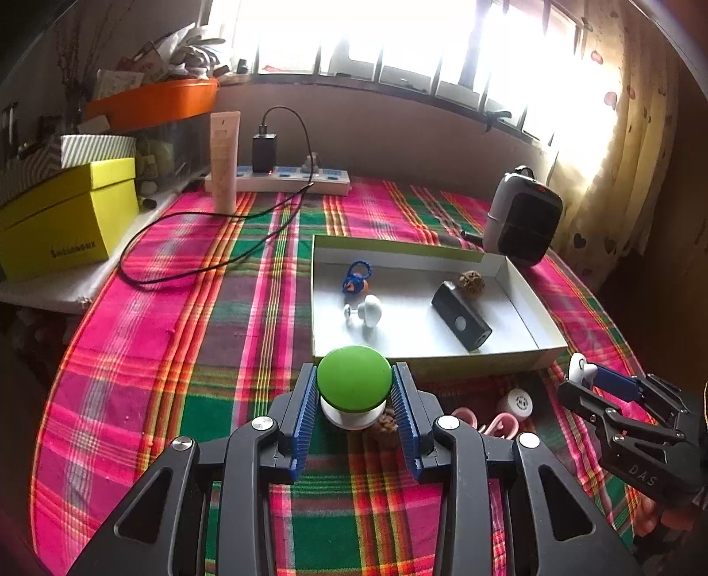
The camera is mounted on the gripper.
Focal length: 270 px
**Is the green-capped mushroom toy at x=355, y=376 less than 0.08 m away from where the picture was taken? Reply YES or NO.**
NO

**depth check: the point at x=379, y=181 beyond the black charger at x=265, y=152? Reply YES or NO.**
YES

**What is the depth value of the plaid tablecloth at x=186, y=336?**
0.192 m

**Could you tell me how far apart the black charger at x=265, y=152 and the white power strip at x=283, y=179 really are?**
0.060 m

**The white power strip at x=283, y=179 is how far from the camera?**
0.408 m

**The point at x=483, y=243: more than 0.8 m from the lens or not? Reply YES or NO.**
NO

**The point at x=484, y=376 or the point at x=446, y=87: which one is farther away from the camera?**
The point at x=446, y=87

